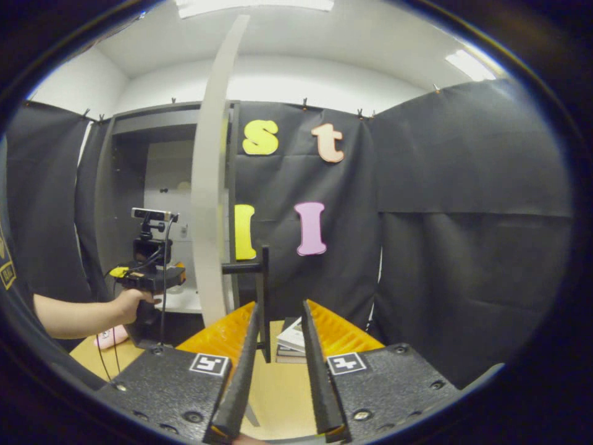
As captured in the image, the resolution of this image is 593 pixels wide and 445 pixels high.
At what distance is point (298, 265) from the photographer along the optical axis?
39.47 inches

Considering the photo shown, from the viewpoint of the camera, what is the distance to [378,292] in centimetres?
113.7

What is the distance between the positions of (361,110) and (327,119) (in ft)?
1.22

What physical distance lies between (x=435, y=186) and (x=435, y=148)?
0.844ft

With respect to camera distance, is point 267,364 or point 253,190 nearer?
point 267,364

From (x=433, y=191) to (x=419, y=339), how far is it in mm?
949

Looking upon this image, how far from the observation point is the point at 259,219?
1.03 meters

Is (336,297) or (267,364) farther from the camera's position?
(336,297)

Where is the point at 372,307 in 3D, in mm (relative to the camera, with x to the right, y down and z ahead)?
(522, 636, 1149)

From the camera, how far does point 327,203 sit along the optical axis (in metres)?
1.13

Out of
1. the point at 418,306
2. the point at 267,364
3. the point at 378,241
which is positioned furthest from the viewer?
the point at 378,241

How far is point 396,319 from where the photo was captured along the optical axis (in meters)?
0.97

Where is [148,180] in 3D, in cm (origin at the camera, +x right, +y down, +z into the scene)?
(-58.2, -19.9, 61.0)

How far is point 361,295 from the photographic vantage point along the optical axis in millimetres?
1110

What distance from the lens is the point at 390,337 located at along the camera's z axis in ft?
3.21

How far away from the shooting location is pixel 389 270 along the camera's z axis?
1097 mm

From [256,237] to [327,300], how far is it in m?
0.56

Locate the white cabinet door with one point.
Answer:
(210,204)
